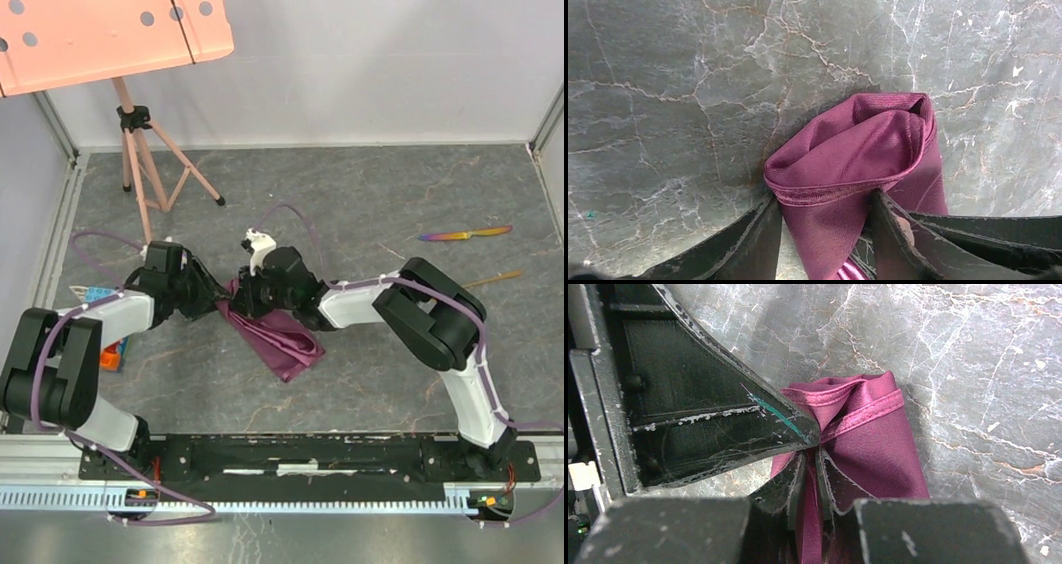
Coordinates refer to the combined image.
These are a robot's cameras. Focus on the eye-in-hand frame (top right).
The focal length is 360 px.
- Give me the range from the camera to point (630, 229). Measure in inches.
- 4.8 in.
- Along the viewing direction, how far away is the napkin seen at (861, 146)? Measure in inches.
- 5.7 in.
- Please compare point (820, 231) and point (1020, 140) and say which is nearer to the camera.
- Point (820, 231).
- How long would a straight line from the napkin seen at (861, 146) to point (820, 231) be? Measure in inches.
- 1.5 in.
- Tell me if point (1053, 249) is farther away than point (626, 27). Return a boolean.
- True
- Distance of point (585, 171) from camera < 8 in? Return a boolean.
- True
